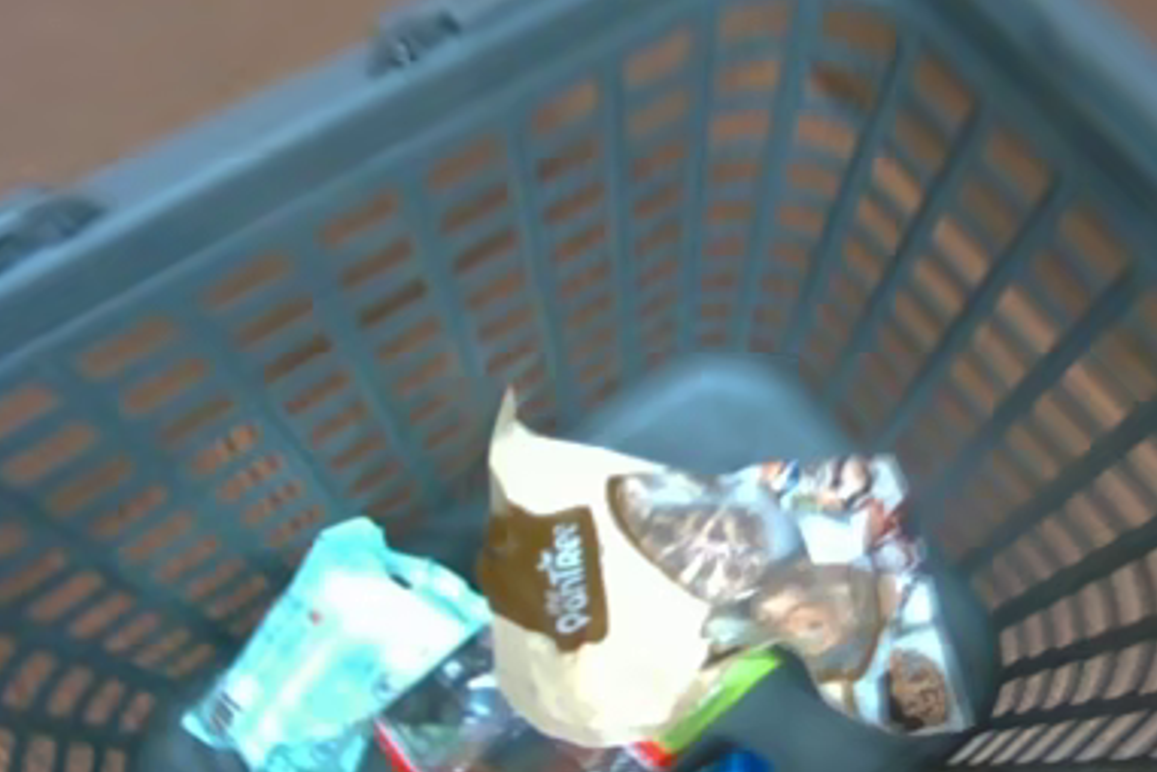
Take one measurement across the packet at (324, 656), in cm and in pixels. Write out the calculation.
Actual size ≈ 6.1 cm
Endpoints: (269, 614), (384, 703)
Size in pixels = sqrt((384 - 269)^2 + (703 - 614)^2) = 145 px
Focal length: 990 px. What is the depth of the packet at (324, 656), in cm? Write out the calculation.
Distance = focal length * actual size / size in pixels = 990 * 6.1 / 145 = 41.6 cm
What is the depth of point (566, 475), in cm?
43.0
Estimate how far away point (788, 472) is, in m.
0.483
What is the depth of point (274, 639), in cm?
41.0
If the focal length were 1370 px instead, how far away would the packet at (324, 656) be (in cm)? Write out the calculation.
Distance = focal length * actual size / size in pixels = 1370 * 6.1 / 145 = 57.6 cm
